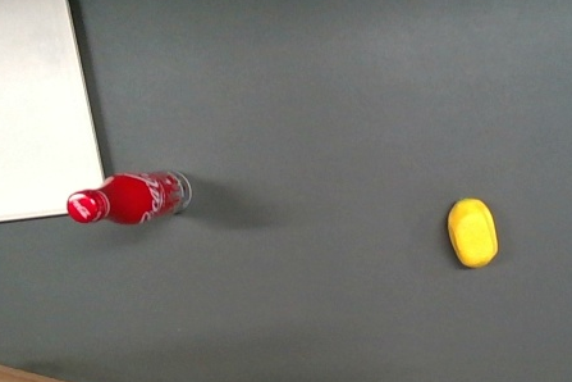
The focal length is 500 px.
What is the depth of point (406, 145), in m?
0.59
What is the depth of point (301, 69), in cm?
57.2
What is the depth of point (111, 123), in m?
0.59
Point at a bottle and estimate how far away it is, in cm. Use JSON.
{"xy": [128, 198], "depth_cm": 46.7}
